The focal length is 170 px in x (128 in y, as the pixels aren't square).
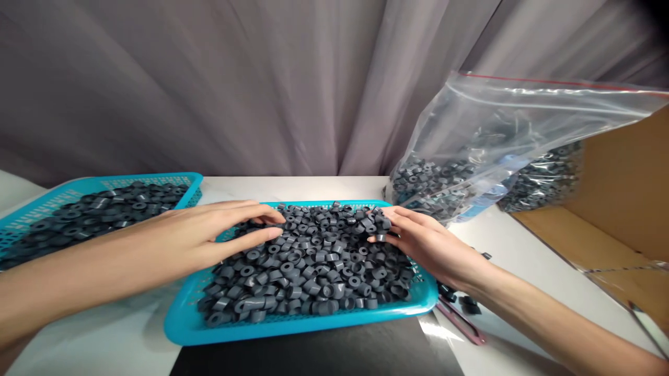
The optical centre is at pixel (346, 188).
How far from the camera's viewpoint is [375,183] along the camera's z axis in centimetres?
42.9

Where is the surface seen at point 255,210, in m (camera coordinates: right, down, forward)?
(-0.094, 0.030, 0.172)

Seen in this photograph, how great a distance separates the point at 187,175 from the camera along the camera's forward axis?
0.344 metres

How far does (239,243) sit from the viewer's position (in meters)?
0.150

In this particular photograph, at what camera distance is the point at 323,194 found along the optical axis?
0.406 meters

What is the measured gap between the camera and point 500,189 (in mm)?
305

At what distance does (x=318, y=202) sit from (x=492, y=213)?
423 mm

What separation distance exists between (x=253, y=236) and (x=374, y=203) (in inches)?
8.09

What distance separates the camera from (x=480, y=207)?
0.315 metres

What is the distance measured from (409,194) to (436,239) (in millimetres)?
134

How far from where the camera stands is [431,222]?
0.203 meters

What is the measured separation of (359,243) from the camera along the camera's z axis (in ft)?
0.827

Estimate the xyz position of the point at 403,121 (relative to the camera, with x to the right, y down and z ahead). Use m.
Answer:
(0.131, -0.204, 0.380)

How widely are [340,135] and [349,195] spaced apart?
0.590 ft

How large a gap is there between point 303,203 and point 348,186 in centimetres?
15.6

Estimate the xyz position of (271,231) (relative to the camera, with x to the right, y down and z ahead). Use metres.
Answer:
(-0.081, 0.061, 0.179)

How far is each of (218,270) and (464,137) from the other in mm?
551

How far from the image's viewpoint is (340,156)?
1.343 feet
